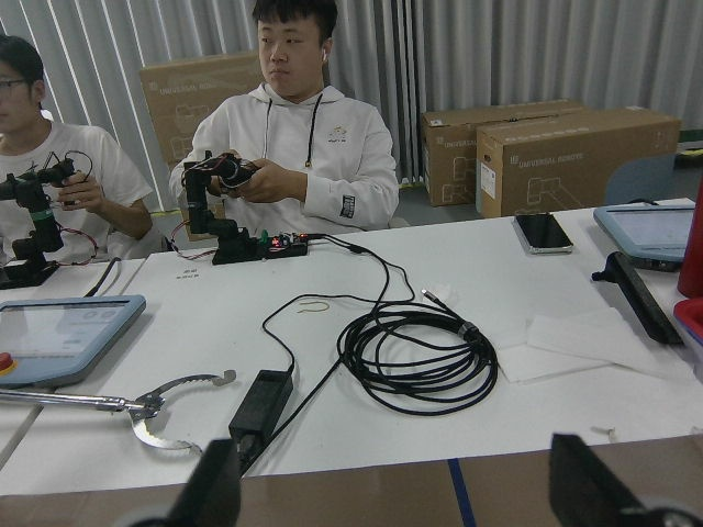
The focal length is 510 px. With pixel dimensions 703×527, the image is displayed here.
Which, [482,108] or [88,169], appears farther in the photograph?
[482,108]

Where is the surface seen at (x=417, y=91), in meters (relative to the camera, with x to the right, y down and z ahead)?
(0.399, -1.071, 3.182)

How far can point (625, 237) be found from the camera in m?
0.921

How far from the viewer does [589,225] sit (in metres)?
1.036

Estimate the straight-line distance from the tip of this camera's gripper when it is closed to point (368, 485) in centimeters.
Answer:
34.5

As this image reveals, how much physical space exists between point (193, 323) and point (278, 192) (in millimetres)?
436

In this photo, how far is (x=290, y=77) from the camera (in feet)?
4.274

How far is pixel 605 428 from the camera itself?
0.595 meters

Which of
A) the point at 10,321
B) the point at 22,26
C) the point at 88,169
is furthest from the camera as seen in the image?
the point at 22,26

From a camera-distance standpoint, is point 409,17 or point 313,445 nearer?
point 313,445

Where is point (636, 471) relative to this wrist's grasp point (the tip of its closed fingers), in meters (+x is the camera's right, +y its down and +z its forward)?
(0.241, 0.129, 0.295)

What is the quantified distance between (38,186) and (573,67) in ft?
10.260

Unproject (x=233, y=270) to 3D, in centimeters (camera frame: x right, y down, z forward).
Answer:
(-24.4, 1.4, 103.5)

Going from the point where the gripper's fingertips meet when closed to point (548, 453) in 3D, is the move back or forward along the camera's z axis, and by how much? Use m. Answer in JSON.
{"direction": "forward", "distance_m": 0.320}

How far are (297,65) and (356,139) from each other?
0.789ft

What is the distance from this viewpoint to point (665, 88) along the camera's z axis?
3.244m

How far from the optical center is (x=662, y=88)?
10.644 feet

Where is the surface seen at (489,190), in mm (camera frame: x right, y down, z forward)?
(727, -393, 2744)

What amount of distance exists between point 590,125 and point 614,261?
2036 millimetres

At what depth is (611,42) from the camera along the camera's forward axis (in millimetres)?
3116

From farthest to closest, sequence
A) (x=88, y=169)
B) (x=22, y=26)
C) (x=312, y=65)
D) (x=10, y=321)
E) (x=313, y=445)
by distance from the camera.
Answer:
(x=22, y=26), (x=88, y=169), (x=312, y=65), (x=10, y=321), (x=313, y=445)

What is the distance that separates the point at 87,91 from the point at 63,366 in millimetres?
2881

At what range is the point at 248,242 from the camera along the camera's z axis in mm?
1083

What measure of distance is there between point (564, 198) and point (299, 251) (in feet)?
6.574

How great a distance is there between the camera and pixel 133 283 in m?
1.027

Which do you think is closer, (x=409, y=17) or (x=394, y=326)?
(x=394, y=326)

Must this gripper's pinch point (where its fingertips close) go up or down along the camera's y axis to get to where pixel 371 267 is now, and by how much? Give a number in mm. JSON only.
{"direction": "up", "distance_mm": 50}
